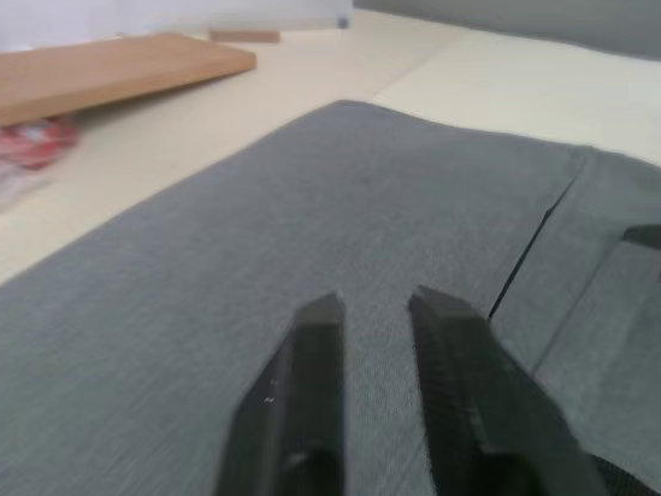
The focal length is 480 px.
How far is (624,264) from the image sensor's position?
8.16 inches

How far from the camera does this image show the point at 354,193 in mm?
253

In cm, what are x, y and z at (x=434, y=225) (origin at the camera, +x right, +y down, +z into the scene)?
(5.0, -1.1, 22.8)

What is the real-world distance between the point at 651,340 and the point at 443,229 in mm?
95

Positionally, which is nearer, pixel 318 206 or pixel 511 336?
pixel 511 336

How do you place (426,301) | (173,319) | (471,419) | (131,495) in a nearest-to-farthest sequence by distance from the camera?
(471,419) < (426,301) < (131,495) < (173,319)

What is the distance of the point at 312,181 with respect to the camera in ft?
0.870

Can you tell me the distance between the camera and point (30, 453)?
137 mm

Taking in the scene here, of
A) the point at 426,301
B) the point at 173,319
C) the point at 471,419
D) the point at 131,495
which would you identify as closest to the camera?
the point at 471,419

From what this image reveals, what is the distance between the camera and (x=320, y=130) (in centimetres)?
32.8

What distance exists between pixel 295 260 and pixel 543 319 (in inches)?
4.07

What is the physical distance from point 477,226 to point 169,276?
143 millimetres

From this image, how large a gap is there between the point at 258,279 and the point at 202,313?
0.027 m

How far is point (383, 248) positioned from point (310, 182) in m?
0.072

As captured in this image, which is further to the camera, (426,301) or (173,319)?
(173,319)

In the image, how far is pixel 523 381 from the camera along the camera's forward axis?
0.221ft

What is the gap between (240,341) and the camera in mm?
172

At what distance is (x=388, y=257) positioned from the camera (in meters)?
0.208

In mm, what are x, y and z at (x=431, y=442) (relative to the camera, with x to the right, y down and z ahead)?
(15, 29, 70)

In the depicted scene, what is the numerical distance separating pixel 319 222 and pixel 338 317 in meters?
0.152

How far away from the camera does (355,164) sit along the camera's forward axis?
0.282 m

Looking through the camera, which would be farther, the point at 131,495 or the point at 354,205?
the point at 354,205

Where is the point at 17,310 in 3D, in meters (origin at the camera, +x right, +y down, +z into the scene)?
(-0.128, 0.025, 0.192)
